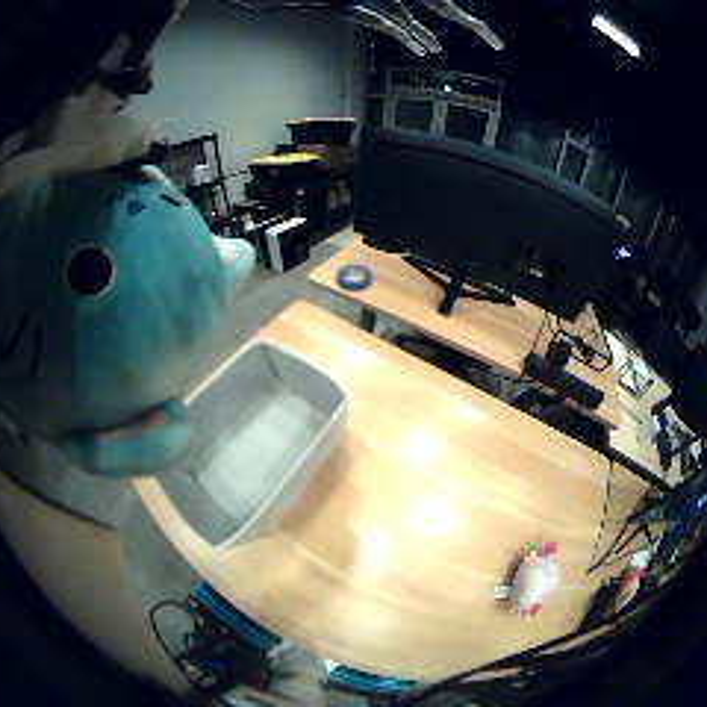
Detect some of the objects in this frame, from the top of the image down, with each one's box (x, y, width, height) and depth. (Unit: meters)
- black storage bin: [286, 118, 70, 26], 2.158 m
- black computer monitor: [354, 127, 268, 191], 0.482 m
- black metal shelf: [159, 133, 77, 103], 2.044 m
- black storage bin: [247, 153, 74, 33], 2.135 m
- blue tape roll: [336, 265, 35, 27], 0.736 m
- gray plastic bin: [159, 342, 186, 203], 0.472 m

